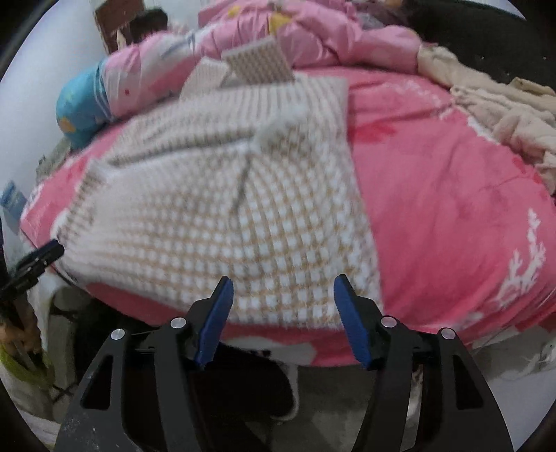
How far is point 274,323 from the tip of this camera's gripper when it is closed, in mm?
30

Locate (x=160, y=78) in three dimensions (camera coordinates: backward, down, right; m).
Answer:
(-0.433, -0.444, -0.362)

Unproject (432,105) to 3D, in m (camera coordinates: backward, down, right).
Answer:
(-0.303, -0.256, 0.308)

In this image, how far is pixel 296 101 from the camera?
26.1 centimetres

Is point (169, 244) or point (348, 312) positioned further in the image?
point (169, 244)

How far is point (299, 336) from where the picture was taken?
146 mm

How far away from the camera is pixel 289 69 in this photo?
0.317 m

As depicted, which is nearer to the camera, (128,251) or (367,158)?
(128,251)

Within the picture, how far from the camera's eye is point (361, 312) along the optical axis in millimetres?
82

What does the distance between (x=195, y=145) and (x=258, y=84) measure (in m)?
0.204

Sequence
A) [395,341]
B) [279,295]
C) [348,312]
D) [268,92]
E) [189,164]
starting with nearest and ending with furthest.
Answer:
1. [395,341]
2. [348,312]
3. [279,295]
4. [189,164]
5. [268,92]

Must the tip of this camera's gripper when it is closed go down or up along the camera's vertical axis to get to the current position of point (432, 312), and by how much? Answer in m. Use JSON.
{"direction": "down", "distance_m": 0.036}

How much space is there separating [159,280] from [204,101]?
28.4 centimetres

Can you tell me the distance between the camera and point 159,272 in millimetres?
147

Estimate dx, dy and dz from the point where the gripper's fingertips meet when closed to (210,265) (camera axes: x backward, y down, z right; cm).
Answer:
(-2.0, -1.0, -5.4)

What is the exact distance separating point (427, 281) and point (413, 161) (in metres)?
0.151

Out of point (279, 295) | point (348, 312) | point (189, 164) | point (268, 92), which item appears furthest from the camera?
point (268, 92)

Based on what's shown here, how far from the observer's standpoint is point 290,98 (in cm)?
26.4

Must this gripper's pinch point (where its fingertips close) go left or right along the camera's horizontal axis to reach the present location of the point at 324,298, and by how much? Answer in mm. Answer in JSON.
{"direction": "right", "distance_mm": 26}

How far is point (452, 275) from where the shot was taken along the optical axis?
5.57 inches

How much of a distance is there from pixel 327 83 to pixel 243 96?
0.450ft

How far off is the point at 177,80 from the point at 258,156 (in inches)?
20.53

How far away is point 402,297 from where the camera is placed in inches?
5.81

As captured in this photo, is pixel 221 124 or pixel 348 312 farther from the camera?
pixel 221 124

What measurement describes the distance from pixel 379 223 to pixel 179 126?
0.294 m

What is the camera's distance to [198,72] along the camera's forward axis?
0.351 meters

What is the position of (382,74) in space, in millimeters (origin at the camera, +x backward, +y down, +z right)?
(-411, -414, 266)
